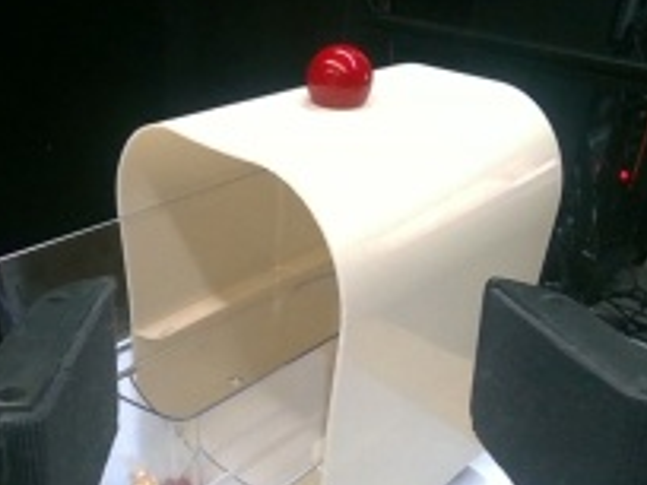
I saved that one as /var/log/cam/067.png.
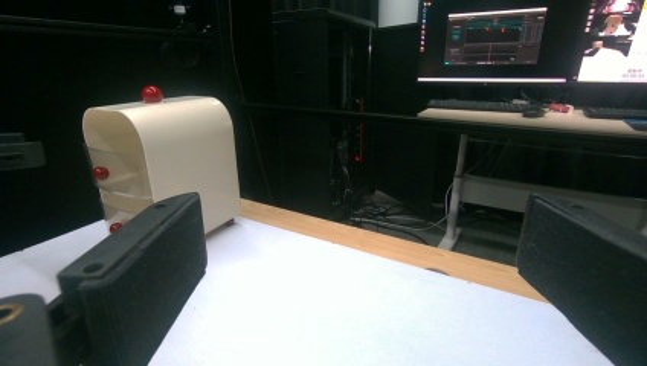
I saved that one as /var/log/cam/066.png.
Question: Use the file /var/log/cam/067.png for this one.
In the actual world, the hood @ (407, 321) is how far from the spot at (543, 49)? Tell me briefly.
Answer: Just about 101.4 cm.

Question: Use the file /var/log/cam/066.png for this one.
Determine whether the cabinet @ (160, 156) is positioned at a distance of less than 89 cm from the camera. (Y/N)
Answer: Y

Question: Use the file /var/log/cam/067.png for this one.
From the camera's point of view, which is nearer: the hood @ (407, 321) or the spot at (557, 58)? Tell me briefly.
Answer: Should be the hood @ (407, 321).

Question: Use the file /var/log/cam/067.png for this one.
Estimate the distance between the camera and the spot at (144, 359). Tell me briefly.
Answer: Somewhere near 31.9 cm.

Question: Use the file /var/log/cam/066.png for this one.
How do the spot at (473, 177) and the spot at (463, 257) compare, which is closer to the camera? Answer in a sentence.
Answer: The closer one is the spot at (463, 257).

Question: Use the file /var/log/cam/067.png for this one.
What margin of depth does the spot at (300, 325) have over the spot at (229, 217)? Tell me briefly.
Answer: Roughly 5.8 cm farther from the camera.

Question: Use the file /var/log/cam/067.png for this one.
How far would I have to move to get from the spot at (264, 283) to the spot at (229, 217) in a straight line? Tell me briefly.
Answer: About 4.9 cm apart.

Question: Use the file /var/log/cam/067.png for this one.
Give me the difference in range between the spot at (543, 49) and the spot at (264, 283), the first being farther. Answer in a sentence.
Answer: My estimate is 78.9 cm.

